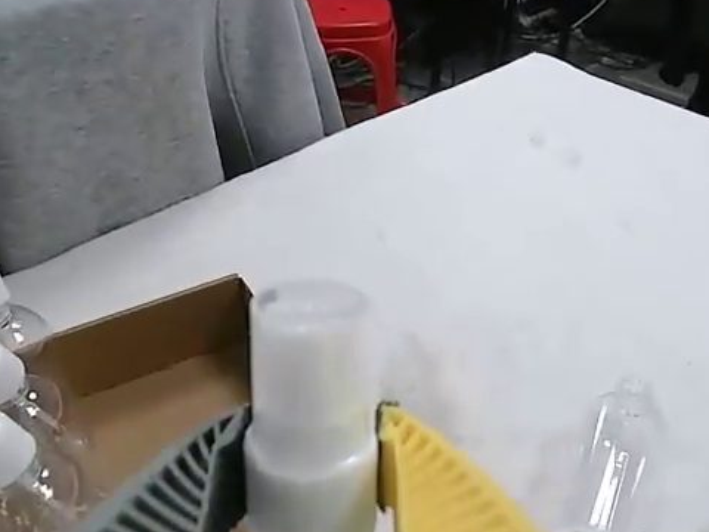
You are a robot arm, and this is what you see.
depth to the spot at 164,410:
40.7 cm
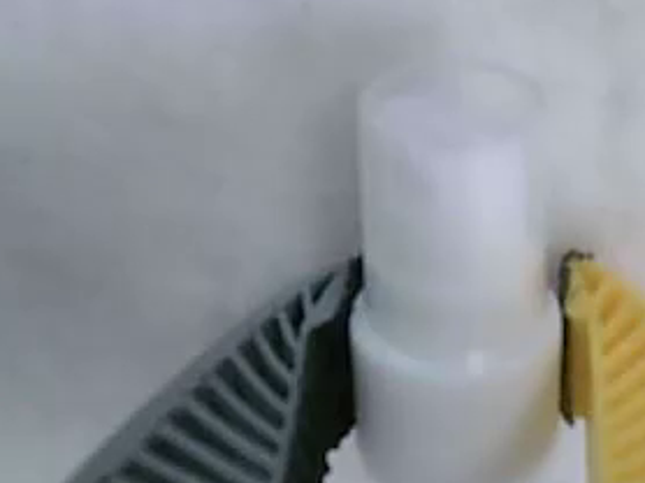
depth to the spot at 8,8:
11.9 cm
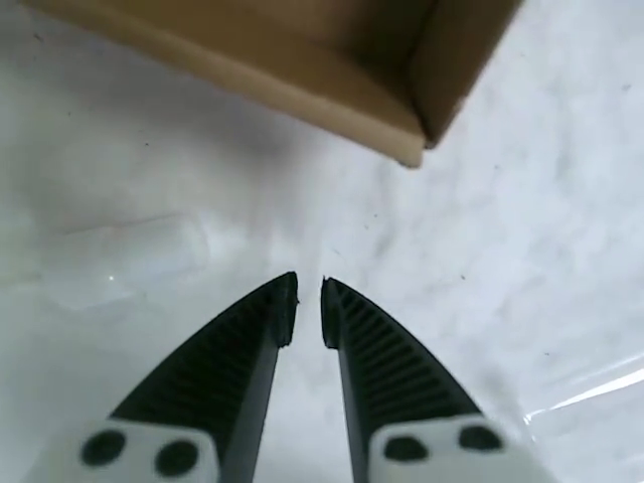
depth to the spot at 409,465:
7.0 cm
